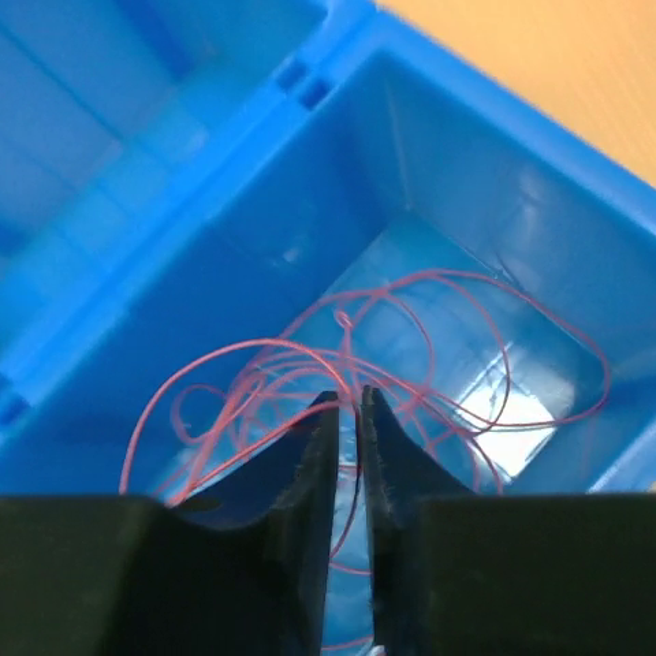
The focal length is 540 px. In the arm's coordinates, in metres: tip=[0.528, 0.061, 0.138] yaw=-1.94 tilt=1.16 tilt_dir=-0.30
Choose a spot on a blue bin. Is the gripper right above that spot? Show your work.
Blue bin: at (219, 167)
Spot straight below the gripper: (391, 434)
Gap right in the image: about -0.040 m
Gap up in the image: about 0.073 m
Image right, in the arm's axes = (cos(yaw), sin(yaw)) = (cos(-1.94), sin(-1.94)) = (-0.361, -0.933)
Image up, in the arm's axes = (-sin(yaw), cos(yaw)) = (0.933, -0.361)
Move = gap right * image right + gap up * image up = -0.040 * (-0.361, -0.933) + 0.073 * (0.933, -0.361) = (0.083, 0.011) m
Goal = tip + move = (0.528, 0.061) + (0.083, 0.011) = (0.611, 0.072) m
Distance to move = sqrt(0.083^2 + 0.011^2) = 0.084 m
Lined up (within 0.02 m)? 0.084 >= 0.02, so no
